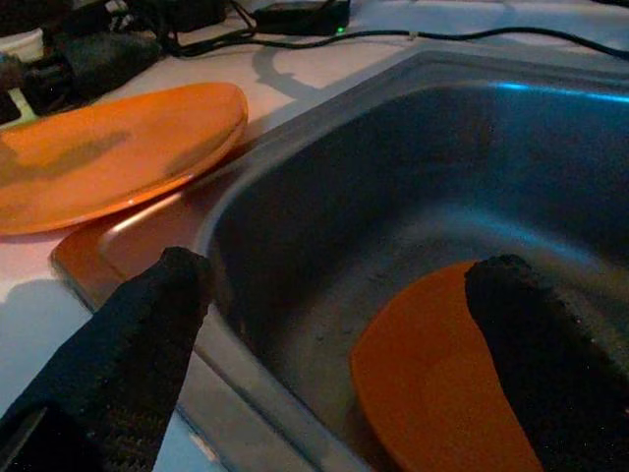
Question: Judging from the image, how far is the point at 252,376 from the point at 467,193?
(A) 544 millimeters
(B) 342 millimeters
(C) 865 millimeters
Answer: B

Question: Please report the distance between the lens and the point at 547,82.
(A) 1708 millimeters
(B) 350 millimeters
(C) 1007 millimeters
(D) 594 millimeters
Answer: B

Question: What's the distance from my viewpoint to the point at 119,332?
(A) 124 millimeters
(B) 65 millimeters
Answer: B

